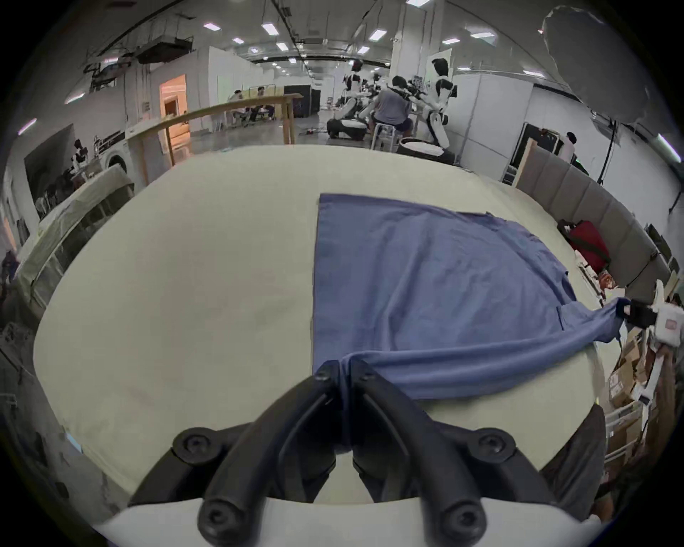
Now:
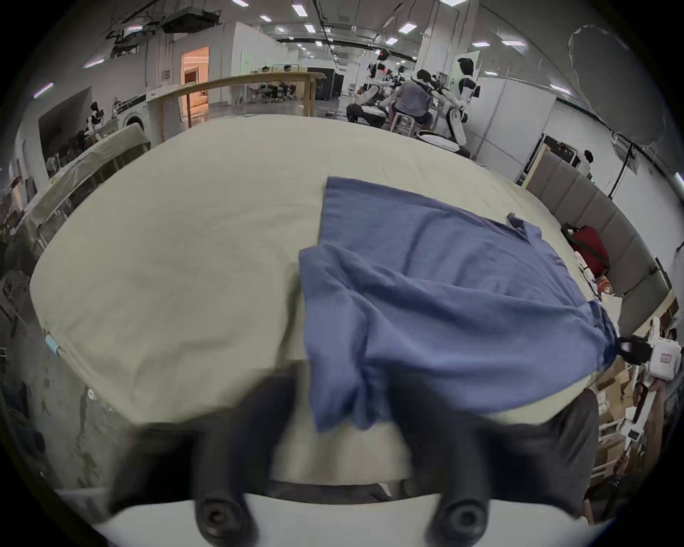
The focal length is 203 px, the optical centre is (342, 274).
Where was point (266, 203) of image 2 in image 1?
[248, 288]
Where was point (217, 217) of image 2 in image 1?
[200, 312]
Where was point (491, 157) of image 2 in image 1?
[476, 155]
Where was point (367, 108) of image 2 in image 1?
[347, 122]
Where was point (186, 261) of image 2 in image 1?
[179, 372]
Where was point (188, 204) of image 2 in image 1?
[168, 291]
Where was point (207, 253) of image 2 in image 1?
[198, 363]
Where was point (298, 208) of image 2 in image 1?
[283, 292]
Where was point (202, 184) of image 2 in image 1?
[180, 259]
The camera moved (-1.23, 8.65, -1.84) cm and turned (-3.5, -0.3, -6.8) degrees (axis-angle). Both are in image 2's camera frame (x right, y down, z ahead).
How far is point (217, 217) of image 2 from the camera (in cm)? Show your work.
Same point in image 1: (200, 312)
Lens distortion: too large to triangulate
Depth ≈ 22.5 cm
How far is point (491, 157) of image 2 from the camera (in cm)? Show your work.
Same point in image 1: (476, 155)
Lens distortion: too large to triangulate
Depth ≈ 218.1 cm
